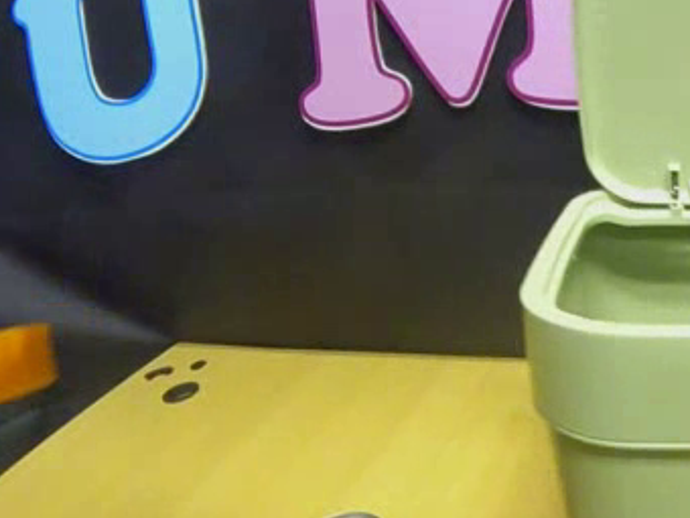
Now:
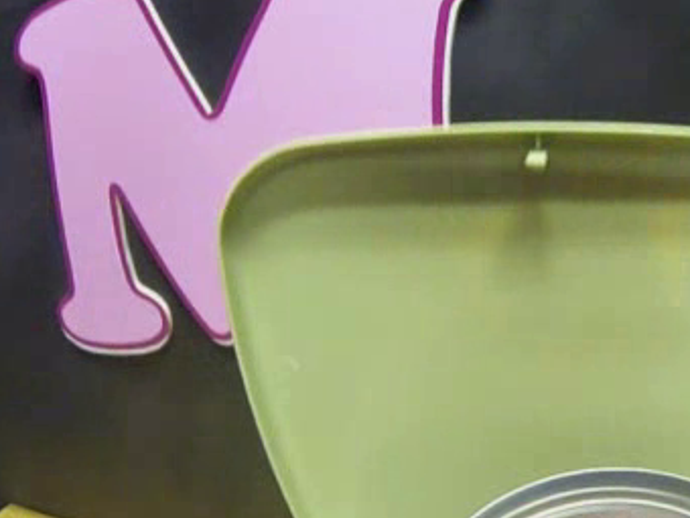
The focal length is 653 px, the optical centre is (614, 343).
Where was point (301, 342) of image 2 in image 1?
[613, 8]
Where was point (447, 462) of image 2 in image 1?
out of view
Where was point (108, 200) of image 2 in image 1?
[365, 5]
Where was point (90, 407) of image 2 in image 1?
[302, 199]
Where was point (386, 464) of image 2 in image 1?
[656, 90]
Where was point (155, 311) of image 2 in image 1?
[399, 87]
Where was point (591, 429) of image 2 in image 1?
out of view
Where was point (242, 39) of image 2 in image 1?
out of view
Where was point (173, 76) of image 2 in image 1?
out of view
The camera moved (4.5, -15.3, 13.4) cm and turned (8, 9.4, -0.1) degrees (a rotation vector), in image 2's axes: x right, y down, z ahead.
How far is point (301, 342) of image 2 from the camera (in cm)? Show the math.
Same point in image 1: (613, 8)
Lens distortion: too large to triangulate
Depth by eye ≈ 18.5 cm
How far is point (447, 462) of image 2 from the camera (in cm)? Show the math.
Same point in image 1: out of view, so can't triangulate
Depth by eye ≈ 21.1 cm
